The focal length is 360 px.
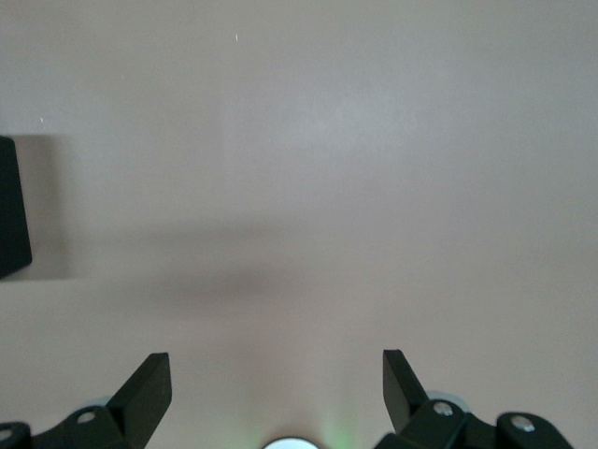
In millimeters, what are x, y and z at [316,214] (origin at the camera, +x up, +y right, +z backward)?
(20, 26, -632)

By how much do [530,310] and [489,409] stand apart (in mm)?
215

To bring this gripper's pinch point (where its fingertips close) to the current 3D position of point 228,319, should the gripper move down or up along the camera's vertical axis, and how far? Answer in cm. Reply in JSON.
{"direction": "down", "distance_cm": 11.2}

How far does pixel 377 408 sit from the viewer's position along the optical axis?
0.701 m

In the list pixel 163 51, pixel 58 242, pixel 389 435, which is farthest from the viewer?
pixel 58 242

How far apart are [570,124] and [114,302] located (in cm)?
85.9

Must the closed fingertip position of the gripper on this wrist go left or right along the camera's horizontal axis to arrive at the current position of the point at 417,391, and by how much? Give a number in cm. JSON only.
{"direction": "right", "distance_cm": 4.8}

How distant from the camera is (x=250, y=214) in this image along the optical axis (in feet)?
2.066

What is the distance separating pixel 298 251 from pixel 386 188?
18.8 cm

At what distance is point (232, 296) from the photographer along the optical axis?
65.6 cm

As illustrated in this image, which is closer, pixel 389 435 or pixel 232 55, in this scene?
pixel 389 435

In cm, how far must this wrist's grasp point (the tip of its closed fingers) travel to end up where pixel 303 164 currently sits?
48.2

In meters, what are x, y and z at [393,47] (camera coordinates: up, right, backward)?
(0.291, 0.151, -0.585)

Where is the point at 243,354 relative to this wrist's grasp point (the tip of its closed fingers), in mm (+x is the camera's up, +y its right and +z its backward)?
(-182, -98, -513)

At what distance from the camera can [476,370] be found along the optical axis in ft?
2.265

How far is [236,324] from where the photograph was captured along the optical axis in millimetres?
666

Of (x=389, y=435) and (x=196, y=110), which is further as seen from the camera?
(x=196, y=110)

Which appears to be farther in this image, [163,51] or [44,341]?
[44,341]

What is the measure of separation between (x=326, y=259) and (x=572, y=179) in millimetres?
453

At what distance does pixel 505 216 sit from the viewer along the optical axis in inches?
25.10

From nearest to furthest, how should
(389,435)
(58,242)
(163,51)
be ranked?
1. (389,435)
2. (163,51)
3. (58,242)

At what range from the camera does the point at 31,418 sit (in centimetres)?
69.1

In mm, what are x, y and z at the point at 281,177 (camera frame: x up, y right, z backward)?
(83, -34, -619)

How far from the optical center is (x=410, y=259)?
649 millimetres

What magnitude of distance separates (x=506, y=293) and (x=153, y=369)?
683 millimetres

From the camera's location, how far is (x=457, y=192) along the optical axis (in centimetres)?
62.9

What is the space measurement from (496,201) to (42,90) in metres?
0.790
